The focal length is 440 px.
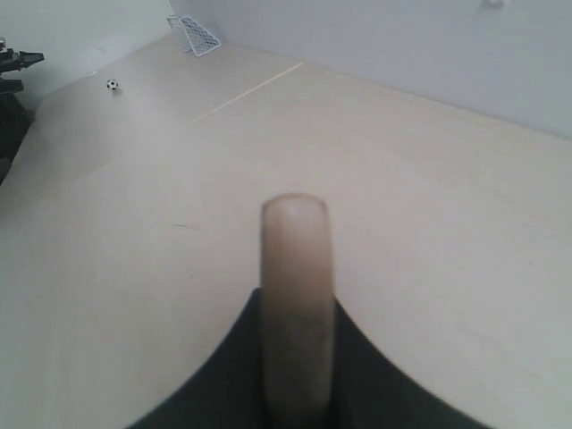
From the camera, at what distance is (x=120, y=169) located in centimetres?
79.7

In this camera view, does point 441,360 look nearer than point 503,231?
Yes

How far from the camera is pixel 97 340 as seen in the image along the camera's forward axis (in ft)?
1.412

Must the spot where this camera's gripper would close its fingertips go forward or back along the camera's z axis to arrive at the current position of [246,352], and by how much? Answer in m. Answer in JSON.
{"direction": "back", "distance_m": 0.033}

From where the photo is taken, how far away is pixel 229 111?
0.825 m

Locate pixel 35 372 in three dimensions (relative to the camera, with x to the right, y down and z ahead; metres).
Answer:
(-0.240, 0.168, 0.428)

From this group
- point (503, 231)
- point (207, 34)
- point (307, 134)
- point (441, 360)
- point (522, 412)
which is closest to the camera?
point (522, 412)

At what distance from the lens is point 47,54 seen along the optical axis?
5.961 feet

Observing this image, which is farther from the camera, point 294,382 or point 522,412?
point 522,412

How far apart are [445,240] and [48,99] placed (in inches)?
72.82

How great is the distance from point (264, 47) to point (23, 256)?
69.7cm

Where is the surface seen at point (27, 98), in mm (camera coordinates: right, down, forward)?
(-1069, -412, 1850)

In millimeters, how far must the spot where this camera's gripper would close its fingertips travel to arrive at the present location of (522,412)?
196

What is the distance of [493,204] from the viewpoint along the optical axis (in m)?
0.376

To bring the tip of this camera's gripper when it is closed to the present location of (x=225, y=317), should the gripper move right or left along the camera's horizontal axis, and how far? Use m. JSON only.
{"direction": "left", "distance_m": 0.053}

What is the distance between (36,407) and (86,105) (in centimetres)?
116.9

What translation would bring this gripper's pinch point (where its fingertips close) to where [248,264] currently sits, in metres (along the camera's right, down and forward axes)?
(-0.038, 0.033, 0.315)

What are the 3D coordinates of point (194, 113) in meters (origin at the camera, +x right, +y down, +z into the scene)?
(-0.182, -0.170, 0.892)

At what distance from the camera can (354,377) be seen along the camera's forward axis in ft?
0.260

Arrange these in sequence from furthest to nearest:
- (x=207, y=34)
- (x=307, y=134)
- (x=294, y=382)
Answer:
(x=207, y=34), (x=307, y=134), (x=294, y=382)

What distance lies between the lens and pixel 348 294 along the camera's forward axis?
35.6 cm

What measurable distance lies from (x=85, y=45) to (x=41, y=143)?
83.8 centimetres

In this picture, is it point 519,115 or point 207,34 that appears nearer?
point 519,115

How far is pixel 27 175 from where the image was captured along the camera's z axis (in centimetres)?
98.8

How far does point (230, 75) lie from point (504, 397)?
90.2 centimetres

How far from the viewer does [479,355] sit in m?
0.277
